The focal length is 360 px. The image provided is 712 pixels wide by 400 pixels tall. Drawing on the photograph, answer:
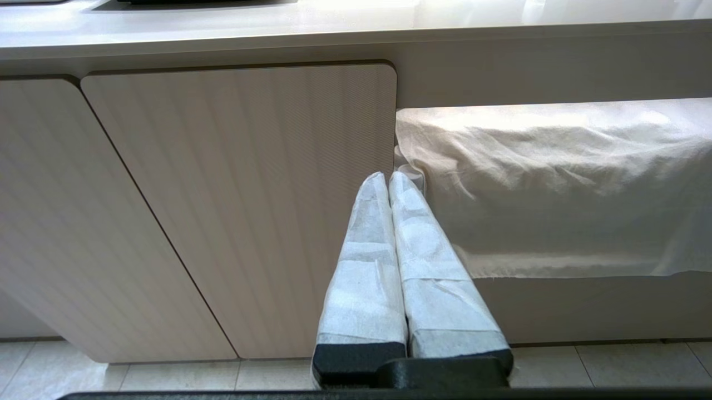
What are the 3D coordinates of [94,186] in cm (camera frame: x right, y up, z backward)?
(-42.2, 2.8, -58.0)

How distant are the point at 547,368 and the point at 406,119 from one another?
2.647ft

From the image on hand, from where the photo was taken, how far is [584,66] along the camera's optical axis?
0.468 m

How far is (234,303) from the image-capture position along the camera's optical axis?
824mm

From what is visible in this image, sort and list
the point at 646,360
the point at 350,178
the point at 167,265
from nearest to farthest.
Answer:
the point at 350,178, the point at 167,265, the point at 646,360

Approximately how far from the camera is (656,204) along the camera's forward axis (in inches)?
29.47

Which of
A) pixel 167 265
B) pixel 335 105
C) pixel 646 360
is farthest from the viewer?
pixel 646 360

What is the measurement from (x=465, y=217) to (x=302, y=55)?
491 mm

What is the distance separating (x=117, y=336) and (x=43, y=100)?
712 mm

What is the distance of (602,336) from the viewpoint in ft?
3.331

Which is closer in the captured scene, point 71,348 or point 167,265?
point 167,265

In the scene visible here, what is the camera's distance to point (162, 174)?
564 mm

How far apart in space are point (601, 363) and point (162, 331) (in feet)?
3.942

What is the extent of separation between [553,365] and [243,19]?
1.133m

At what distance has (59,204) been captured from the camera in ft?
2.000

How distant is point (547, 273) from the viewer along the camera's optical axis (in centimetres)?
77.6

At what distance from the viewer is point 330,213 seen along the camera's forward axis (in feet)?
2.067

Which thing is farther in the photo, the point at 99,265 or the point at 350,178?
the point at 99,265

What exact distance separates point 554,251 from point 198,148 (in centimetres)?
73.6

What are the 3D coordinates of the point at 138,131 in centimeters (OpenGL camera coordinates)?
(-30.7, 10.2, -50.8)

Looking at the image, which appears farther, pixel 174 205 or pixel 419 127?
pixel 419 127

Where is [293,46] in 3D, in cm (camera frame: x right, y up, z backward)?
(-7.7, 19.1, -43.9)

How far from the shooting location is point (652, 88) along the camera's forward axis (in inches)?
19.44
